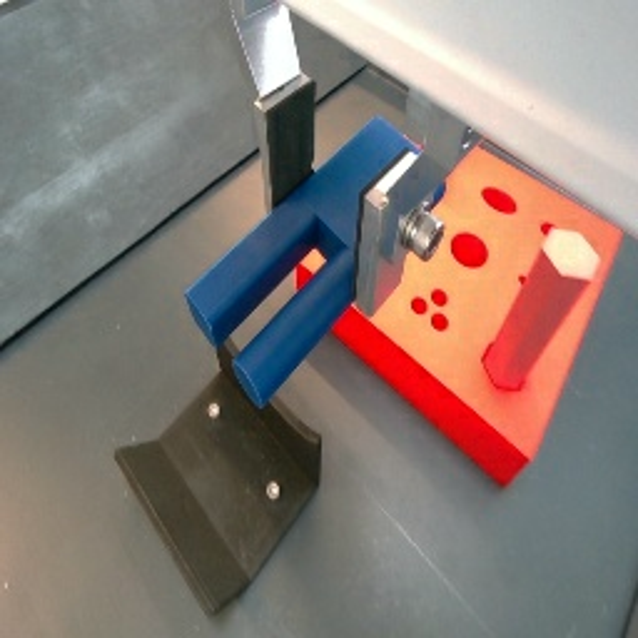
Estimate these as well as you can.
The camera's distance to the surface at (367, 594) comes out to 0.284m.
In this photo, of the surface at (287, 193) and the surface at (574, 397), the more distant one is the surface at (574, 397).
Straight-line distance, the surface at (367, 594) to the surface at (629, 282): 0.376m.
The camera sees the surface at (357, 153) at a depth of 0.155m.
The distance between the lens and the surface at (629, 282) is 0.416m.
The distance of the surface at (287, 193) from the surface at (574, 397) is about 0.338m.
